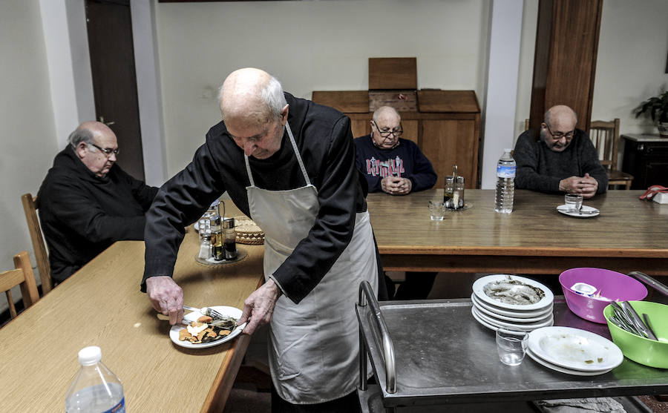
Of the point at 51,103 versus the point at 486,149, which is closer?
the point at 51,103

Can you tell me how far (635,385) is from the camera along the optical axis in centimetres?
121

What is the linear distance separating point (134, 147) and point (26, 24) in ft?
6.74

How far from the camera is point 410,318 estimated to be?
1560mm

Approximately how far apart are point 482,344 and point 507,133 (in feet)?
14.8

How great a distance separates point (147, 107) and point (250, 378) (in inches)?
160

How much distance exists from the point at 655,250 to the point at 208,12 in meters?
4.89

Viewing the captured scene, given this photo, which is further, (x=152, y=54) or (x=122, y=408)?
(x=152, y=54)

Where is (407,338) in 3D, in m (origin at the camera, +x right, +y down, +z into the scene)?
(0.20, 0.36, 1.45)

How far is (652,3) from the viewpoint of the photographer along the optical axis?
18.1 ft

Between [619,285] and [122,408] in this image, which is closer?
[122,408]

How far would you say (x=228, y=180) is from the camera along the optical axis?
185cm

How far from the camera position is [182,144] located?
240 inches

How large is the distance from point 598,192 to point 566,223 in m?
0.80

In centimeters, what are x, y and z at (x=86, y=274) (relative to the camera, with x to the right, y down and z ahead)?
(-93, 26, 202)

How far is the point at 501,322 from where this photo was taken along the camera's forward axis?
1.45 m

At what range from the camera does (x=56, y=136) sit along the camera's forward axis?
4.08 metres

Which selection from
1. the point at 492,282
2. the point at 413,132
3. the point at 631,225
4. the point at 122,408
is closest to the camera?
the point at 122,408

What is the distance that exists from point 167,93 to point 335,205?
4.82 meters

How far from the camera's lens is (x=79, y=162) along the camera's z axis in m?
2.70

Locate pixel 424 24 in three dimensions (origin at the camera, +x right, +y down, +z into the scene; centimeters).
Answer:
(94, -191, 562)

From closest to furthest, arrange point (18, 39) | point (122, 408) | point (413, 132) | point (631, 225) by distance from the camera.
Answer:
point (122, 408) < point (631, 225) < point (18, 39) < point (413, 132)

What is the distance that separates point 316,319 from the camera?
188cm
